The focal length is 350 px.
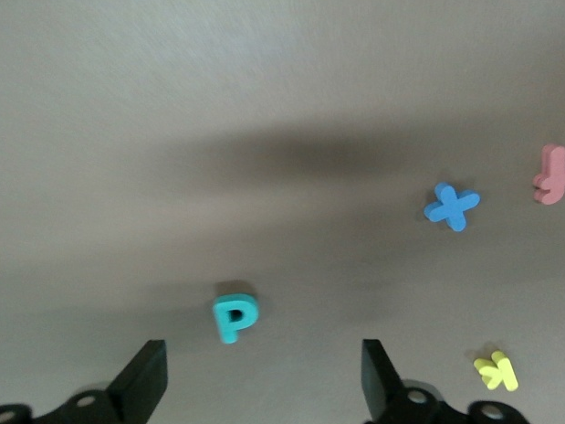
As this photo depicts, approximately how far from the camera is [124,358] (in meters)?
0.229

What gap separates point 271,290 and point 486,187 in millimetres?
141

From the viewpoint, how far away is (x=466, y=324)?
0.235 metres

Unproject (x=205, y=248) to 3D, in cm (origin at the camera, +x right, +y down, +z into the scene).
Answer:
(-4.5, 2.1, 20.6)

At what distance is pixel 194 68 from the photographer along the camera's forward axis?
175 mm

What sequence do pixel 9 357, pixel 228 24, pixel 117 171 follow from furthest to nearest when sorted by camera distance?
pixel 9 357
pixel 117 171
pixel 228 24

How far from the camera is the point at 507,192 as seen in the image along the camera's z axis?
205 millimetres

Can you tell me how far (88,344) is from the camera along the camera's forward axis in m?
0.224

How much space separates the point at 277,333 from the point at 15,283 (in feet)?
0.525

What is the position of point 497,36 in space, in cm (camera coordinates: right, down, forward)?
(10.9, -8.9, 17.7)

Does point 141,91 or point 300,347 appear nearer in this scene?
point 141,91

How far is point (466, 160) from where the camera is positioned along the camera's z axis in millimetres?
198

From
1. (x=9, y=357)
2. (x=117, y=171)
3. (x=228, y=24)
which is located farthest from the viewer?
(x=9, y=357)

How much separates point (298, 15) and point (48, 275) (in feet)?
0.653

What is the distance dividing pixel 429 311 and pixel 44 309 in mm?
242

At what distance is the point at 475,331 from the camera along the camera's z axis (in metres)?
0.237

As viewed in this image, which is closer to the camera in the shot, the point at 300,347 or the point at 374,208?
the point at 374,208

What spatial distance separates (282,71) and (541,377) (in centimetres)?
28.2

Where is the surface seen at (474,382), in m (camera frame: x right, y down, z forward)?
(0.140, 0.124, 0.253)

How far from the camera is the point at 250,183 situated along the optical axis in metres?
0.195

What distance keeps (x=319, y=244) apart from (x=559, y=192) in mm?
142

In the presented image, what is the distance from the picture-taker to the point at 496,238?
8.46 inches

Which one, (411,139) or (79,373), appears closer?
(411,139)
